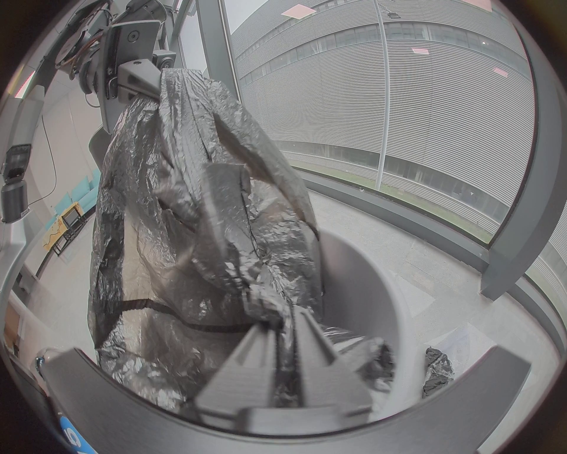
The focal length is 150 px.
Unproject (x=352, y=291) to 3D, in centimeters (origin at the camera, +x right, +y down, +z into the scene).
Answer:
(7.6, 7.1, 15.6)

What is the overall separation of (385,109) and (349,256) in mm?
495

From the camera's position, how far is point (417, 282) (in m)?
0.29

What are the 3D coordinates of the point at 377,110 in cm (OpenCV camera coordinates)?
(29.1, -36.8, 36.2)

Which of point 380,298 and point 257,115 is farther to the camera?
point 257,115

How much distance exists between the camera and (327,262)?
0.18 meters

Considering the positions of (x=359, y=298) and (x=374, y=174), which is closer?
(x=359, y=298)

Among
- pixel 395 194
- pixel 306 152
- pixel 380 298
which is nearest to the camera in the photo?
pixel 380 298

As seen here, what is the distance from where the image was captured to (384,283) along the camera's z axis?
113mm

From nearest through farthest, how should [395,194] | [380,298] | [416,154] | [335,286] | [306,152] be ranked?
[380,298] → [335,286] → [416,154] → [395,194] → [306,152]

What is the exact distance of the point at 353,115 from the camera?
1.404ft

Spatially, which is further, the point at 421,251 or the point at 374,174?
the point at 374,174

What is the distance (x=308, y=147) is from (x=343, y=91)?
0.30 meters

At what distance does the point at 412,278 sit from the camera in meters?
0.30

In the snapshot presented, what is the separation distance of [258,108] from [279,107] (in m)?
0.19

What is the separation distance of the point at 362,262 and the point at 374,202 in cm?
43.9

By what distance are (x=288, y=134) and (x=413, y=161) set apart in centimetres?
58.0

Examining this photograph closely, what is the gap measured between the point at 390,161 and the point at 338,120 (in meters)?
0.24

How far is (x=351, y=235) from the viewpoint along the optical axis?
0.45 m

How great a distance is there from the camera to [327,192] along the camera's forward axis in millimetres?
622

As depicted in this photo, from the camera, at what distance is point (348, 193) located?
1.804ft

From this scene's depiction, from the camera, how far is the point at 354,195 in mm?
533

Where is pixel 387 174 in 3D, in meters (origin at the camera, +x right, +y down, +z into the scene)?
(0.359, -0.189, 0.458)
